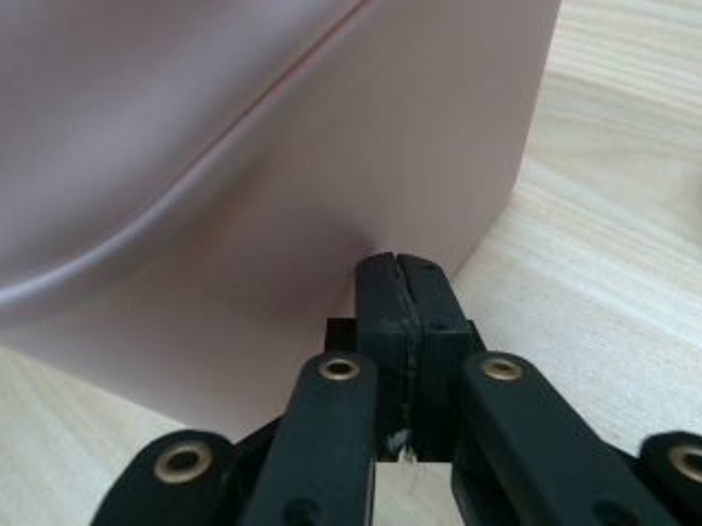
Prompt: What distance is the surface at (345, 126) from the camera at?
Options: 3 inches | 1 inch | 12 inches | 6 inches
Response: 3 inches

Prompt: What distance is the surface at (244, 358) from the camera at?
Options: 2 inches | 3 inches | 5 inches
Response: 3 inches

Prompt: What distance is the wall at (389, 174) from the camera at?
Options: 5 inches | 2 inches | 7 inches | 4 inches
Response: 4 inches

